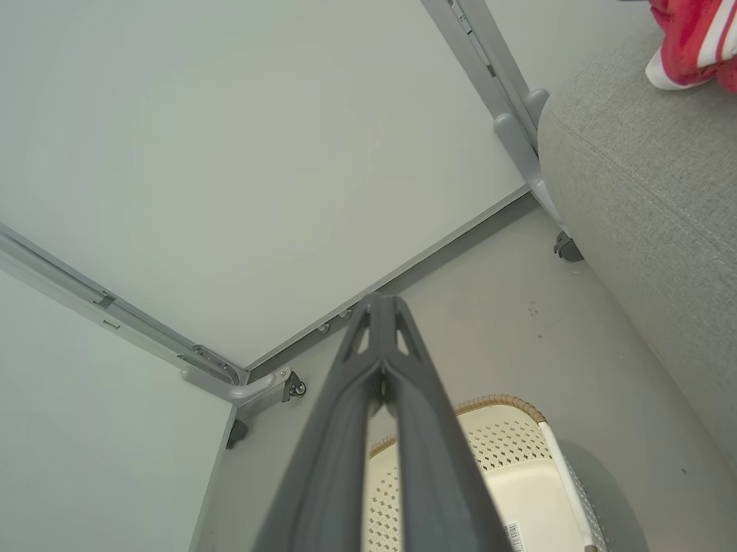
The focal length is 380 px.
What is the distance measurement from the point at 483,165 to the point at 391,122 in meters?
0.206

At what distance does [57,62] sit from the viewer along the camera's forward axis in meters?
0.627

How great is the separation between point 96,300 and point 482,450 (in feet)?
3.073

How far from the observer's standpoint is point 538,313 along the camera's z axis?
0.663 m

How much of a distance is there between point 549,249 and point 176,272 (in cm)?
84.2

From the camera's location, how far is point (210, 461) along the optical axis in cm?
89.8

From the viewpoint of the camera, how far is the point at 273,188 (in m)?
0.786

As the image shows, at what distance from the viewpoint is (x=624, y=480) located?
17.28 inches

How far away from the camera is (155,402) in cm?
86.3

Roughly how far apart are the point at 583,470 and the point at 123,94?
94.2cm

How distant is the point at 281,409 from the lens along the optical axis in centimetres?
101.3

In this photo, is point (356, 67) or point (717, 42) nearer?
point (717, 42)

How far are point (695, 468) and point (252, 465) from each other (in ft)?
2.941

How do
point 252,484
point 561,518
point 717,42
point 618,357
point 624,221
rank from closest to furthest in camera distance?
point 717,42 → point 624,221 → point 561,518 → point 618,357 → point 252,484

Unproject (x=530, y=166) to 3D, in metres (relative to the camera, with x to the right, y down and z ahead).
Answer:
(0.321, -0.218, 0.745)

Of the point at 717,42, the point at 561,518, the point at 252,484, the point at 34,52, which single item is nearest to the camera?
the point at 717,42

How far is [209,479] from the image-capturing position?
873mm

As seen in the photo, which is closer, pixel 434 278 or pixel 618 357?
pixel 618 357

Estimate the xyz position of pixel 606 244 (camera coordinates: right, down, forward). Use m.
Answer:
(0.216, -0.029, 0.339)

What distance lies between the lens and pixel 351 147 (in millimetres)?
735

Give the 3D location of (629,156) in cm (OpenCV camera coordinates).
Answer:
(20.8, -9.6, 29.6)

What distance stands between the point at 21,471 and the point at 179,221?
533 mm

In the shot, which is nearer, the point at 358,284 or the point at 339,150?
the point at 339,150
